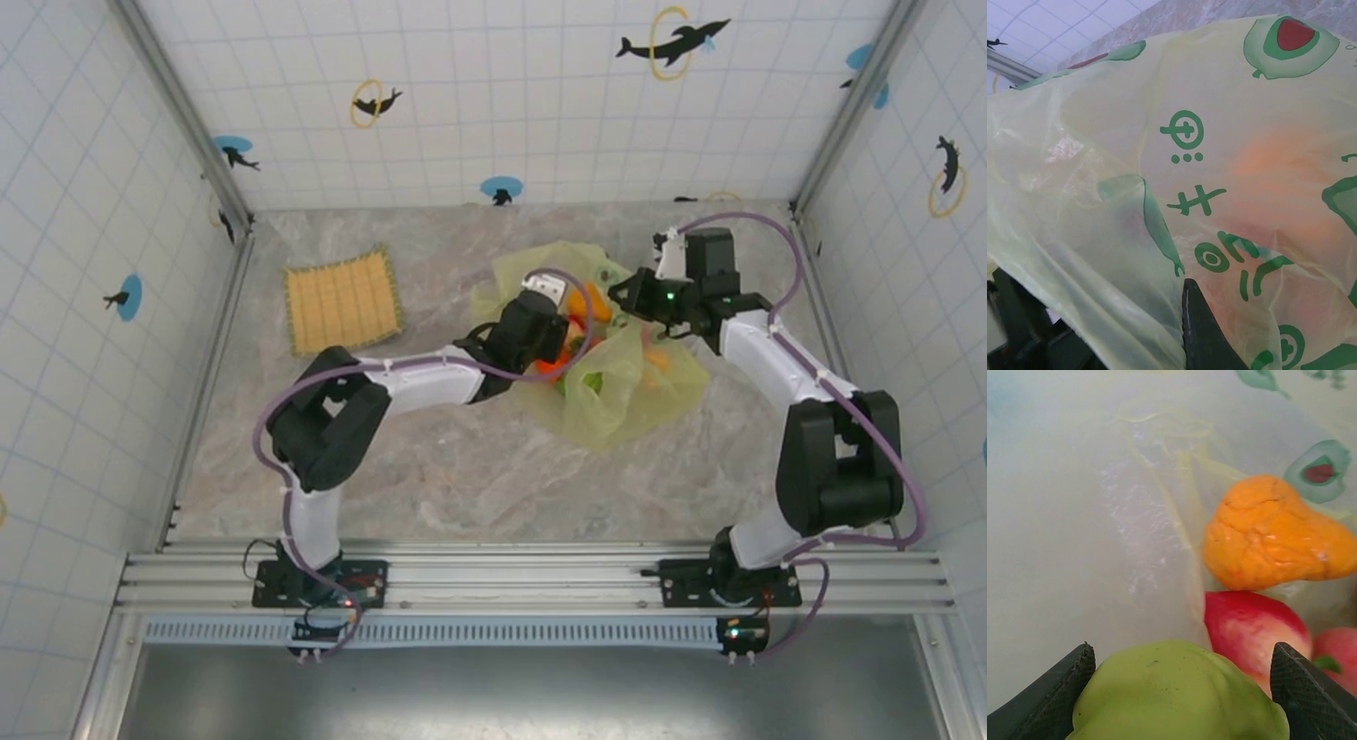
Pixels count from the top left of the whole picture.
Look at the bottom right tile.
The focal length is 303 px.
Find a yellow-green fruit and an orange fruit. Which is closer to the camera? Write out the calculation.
Yellow-green fruit: at (1180, 694), depth ≈ 6.9 cm
Orange fruit: at (1276, 536), depth ≈ 14.7 cm
Depths: 6.9 < 14.7
Closer to the camera: yellow-green fruit
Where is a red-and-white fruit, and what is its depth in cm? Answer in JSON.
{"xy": [1253, 628], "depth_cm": 14.4}
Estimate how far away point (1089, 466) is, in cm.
29.8
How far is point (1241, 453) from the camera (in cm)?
29.8
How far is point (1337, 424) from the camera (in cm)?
31.6
